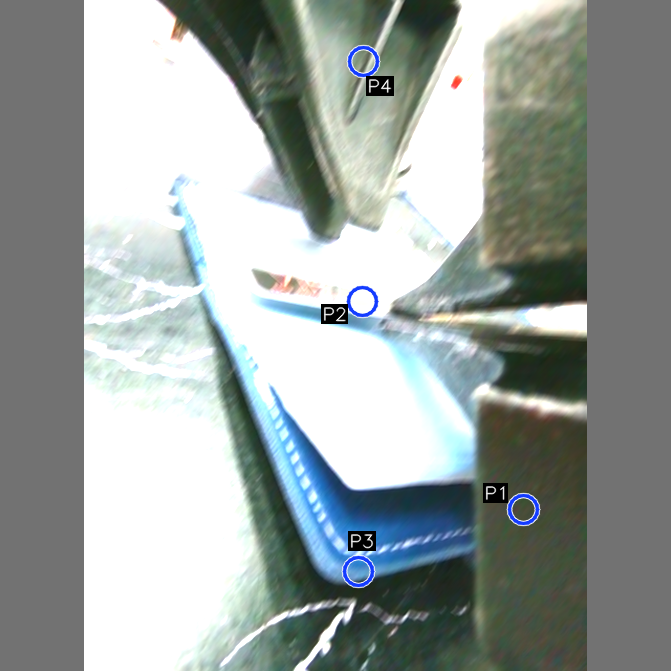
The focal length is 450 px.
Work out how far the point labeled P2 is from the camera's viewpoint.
I'd estimate 5.6 inches.
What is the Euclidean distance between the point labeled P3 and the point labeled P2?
About 3.2 inches apart.
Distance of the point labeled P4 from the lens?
The point labeled P4 sits about 5.6 inches away.
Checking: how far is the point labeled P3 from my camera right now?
I'd estimate 3.2 inches.
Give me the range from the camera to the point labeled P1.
It's roughly 1.3 inches from the lens.
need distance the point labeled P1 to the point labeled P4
Roughly 5.8 inches in a straight line.
